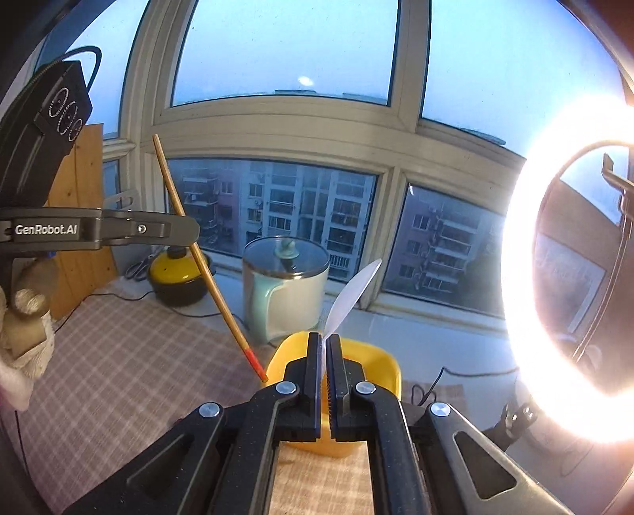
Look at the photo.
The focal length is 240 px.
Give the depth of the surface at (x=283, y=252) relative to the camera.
45.5 centimetres.
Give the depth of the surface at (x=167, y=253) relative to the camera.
47.6 centimetres.
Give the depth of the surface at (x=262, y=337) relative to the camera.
40.6 centimetres.
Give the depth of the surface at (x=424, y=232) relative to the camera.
52.8 centimetres.
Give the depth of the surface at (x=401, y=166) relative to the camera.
42.0 centimetres.
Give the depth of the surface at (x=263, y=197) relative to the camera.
58.4 centimetres.
